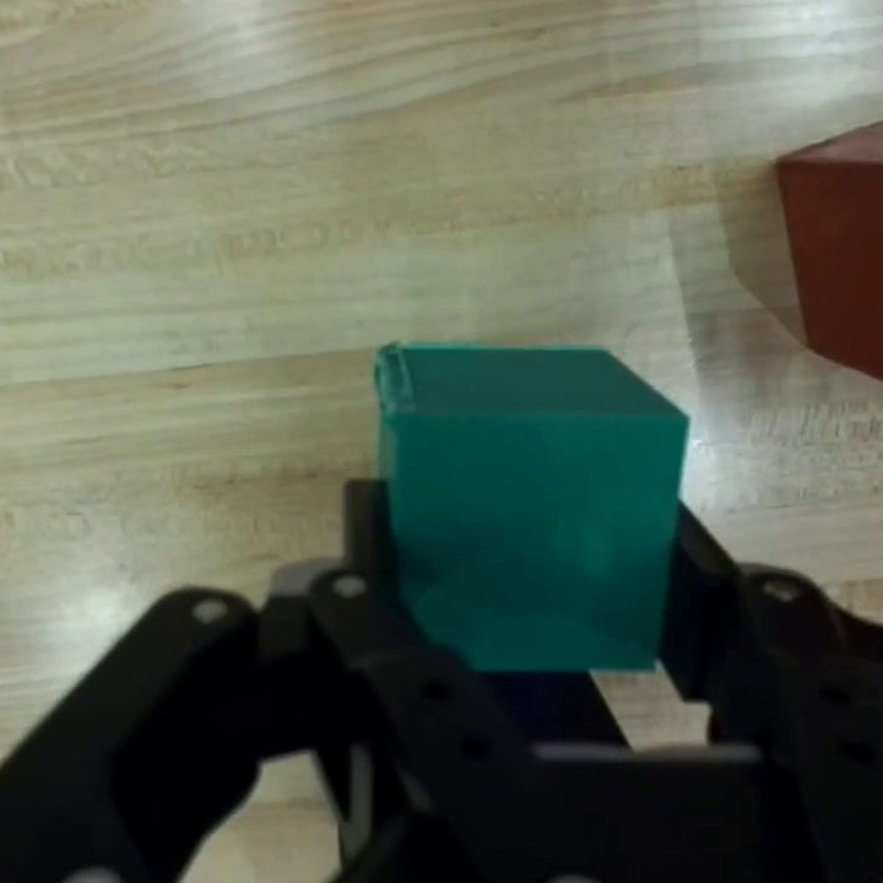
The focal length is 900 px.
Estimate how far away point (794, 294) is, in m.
0.220
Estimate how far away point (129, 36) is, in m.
0.196
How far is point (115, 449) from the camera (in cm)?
22.7
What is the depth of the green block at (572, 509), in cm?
13.8
